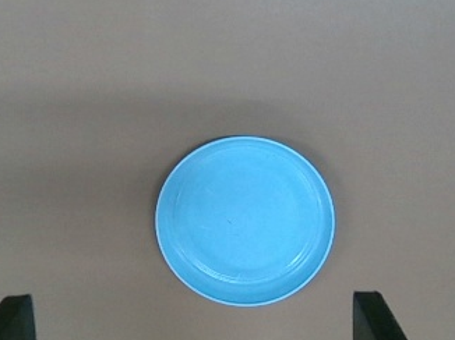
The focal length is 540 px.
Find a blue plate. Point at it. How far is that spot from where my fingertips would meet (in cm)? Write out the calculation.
Where the fingertips would meet: at (193, 303), depth ≈ 16.4 cm
Blue plate: at (246, 209), depth ≈ 61.3 cm
Ahead = object depth - fingertip depth = 61.3 - 16.4 = 44.9 cm
Right of the fingertips ≈ 3.0 cm
Down from the fingertips ≈ 5.7 cm
Total distance = √(ahead² + right² + down²) = √(44.9² + 3.0² + 5.7²) = 45.4 cm
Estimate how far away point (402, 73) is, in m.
0.587
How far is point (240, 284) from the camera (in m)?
0.620
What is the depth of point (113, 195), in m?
0.621
